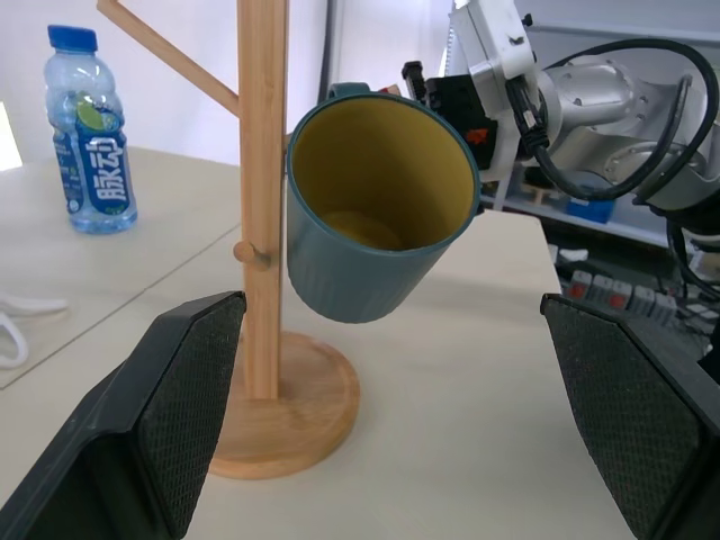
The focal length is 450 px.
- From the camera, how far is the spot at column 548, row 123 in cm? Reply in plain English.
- The camera is 25.9 centimeters from the spot at column 548, row 123.
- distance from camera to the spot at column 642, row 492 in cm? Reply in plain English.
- About 6.6 centimeters from the camera.
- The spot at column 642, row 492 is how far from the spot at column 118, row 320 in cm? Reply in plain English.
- Straight line: 37.9 centimeters.
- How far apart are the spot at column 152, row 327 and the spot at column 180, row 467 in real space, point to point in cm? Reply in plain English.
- 2.3 centimeters or so.
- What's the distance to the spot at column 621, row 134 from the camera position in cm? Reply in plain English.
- Approximately 26.4 centimeters.
